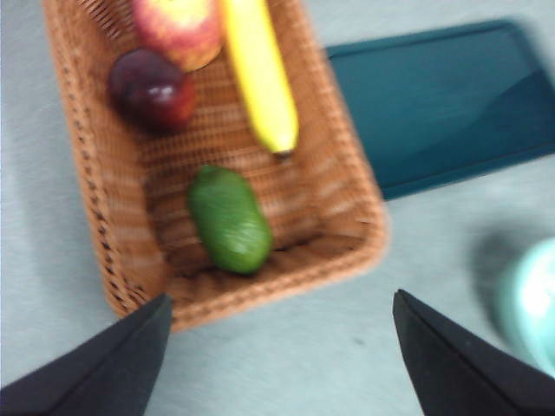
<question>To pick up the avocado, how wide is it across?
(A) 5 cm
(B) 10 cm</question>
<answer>A</answer>
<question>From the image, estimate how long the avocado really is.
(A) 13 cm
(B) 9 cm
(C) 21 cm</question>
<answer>B</answer>
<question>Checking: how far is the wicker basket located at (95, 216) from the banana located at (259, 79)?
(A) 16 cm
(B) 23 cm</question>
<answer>A</answer>
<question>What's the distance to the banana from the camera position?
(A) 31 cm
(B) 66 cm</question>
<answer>A</answer>
